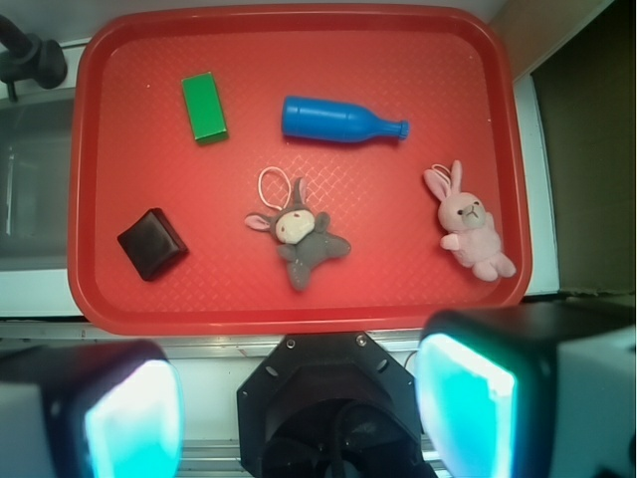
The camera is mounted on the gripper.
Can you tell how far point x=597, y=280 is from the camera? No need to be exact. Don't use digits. two hundred seventy-four millimetres
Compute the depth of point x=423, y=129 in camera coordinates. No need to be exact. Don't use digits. three hundred thirteen millimetres
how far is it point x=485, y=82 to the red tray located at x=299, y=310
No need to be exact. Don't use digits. two hundred ninety-four millimetres
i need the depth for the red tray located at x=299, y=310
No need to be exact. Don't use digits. two hundred ninety-five millimetres
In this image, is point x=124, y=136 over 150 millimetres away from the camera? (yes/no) yes
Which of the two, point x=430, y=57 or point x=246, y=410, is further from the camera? point x=430, y=57
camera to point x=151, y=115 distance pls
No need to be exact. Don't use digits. three hundred four millimetres
